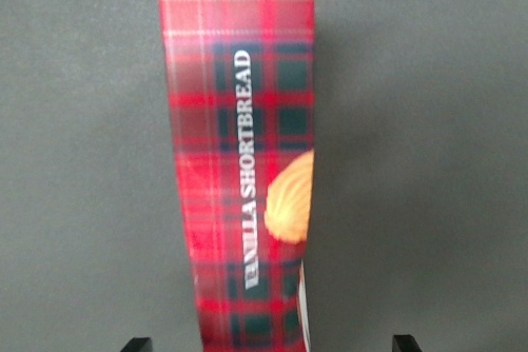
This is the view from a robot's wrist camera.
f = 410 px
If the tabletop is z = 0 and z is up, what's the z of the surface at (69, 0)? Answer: It's 0.0 centimeters up.
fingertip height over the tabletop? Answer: The drop is 7.4 centimeters.
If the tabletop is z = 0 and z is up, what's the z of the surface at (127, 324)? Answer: Its height is 0.0 centimeters.
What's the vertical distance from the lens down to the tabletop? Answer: It's 21.6 centimeters up.
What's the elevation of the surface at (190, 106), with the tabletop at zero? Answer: Its height is 9.8 centimeters.
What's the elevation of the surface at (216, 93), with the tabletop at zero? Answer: It's 9.8 centimeters up.
